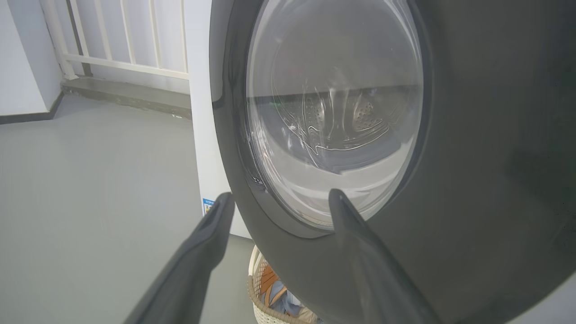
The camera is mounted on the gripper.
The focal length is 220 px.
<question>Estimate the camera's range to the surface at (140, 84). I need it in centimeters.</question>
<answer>134.2</answer>
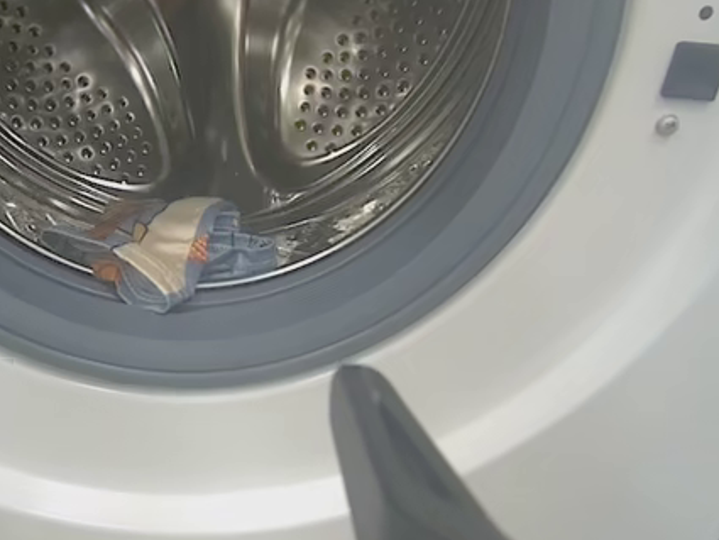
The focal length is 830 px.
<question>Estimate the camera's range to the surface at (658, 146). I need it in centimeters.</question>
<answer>37.4</answer>
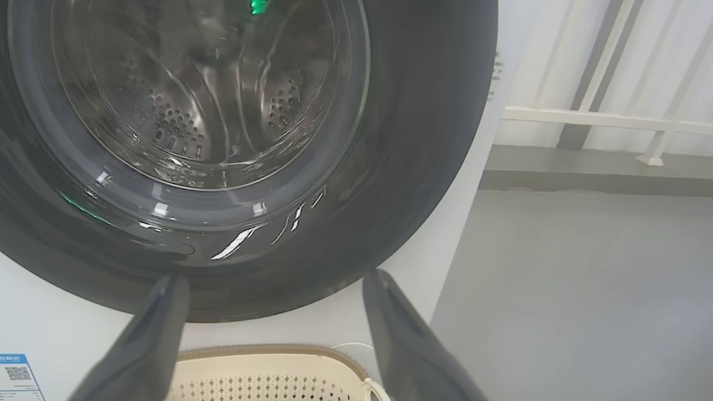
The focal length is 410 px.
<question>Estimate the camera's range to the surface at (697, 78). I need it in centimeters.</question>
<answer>166.2</answer>
